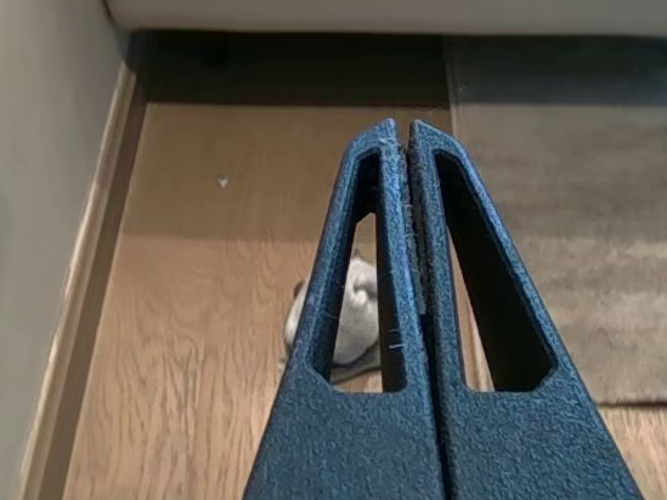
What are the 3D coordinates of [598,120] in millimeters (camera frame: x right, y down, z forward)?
(335, -164, 1000)

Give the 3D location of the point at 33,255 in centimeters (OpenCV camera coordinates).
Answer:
(-26.1, 0.5, 69.4)

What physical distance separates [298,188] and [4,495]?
0.46 metres

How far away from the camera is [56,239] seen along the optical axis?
74.9 centimetres

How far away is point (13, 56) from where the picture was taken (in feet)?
2.06

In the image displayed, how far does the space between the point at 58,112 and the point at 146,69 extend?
0.977 ft

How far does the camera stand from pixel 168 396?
0.81 meters

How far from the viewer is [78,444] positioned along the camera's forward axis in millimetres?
780

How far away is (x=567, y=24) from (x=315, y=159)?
13.12 inches

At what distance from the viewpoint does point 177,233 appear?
914mm

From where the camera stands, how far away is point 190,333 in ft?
2.78

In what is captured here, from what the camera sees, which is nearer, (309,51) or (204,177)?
(204,177)

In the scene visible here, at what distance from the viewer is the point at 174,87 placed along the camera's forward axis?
103.6cm

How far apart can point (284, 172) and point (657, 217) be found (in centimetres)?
44.0

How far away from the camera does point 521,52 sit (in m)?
1.06

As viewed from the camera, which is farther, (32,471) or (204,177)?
(204,177)

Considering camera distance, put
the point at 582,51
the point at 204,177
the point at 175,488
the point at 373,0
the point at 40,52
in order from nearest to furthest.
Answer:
the point at 40,52, the point at 175,488, the point at 373,0, the point at 204,177, the point at 582,51

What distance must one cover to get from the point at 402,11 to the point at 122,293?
0.44 m

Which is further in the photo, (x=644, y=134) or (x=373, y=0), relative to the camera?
(x=644, y=134)

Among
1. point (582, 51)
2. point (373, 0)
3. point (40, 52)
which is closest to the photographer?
point (40, 52)

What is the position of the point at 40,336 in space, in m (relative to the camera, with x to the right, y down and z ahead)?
(-0.264, 0.078, 0.724)

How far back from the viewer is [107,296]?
0.87 meters

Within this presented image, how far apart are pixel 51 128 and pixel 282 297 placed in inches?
11.73
